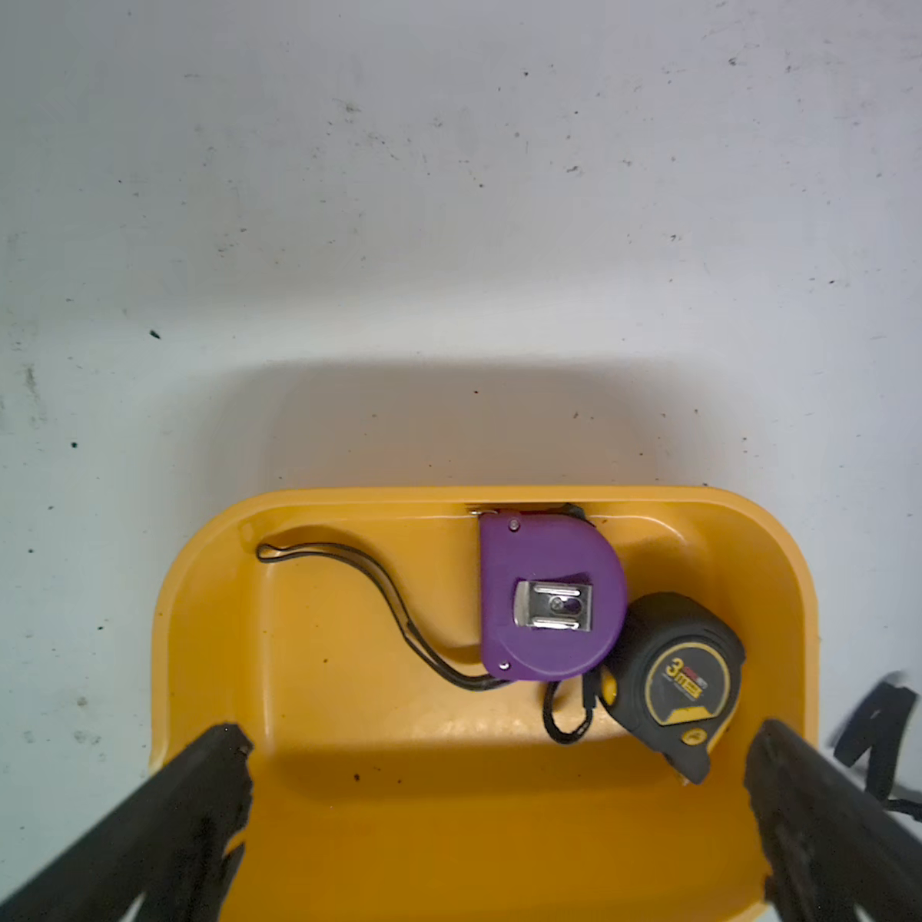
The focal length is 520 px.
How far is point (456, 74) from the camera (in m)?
0.248
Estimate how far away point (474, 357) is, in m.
0.251
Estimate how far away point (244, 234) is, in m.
0.242
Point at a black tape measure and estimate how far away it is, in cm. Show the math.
Pixel: (673, 664)
Endpoints: (644, 742), (705, 608)
Span in pixels = sqrt((705 - 644)**2 + (742 - 608)**2) = 147 px
Physical span ~ 6.1 cm
Distance from the camera = focal length * physical span / span in pixels = 520 * 6.1 / 147 = 21.6 cm
